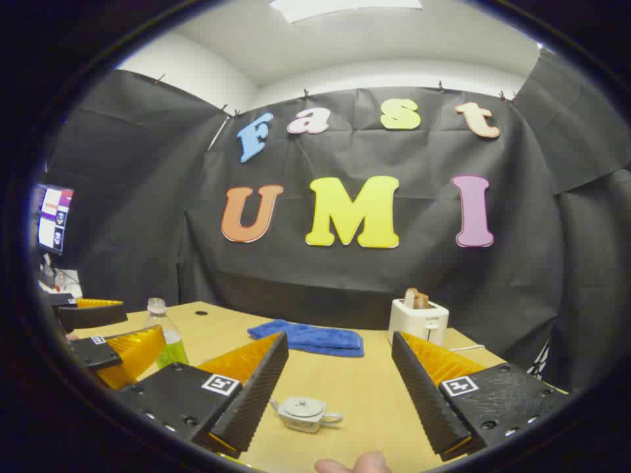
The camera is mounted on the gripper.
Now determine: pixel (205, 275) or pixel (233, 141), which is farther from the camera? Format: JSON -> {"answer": "pixel (233, 141)"}
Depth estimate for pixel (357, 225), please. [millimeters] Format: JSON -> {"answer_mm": 768}
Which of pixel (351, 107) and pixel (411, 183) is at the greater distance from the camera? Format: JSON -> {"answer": "pixel (351, 107)"}
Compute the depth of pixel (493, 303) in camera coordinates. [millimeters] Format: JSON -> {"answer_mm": 520}
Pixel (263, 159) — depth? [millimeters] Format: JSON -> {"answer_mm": 993}
